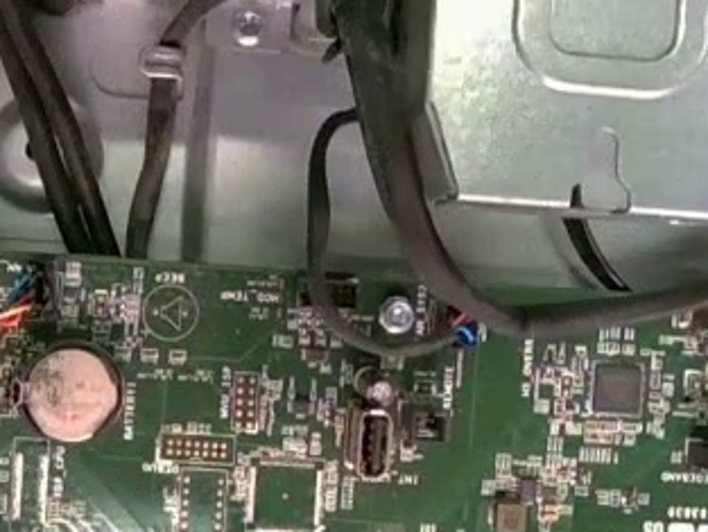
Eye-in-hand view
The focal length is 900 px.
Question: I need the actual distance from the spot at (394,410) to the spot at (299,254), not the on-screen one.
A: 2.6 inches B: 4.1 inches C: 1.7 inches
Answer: C

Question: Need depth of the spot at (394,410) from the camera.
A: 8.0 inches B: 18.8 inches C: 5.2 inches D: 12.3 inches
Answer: A

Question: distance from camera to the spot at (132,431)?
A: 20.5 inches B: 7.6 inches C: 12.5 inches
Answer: B

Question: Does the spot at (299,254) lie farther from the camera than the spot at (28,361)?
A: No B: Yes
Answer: B

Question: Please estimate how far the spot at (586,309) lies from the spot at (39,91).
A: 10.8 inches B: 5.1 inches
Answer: B

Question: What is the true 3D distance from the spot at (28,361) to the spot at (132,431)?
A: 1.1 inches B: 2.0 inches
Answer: A

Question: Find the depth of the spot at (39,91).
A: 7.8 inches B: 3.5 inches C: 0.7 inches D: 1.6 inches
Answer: A

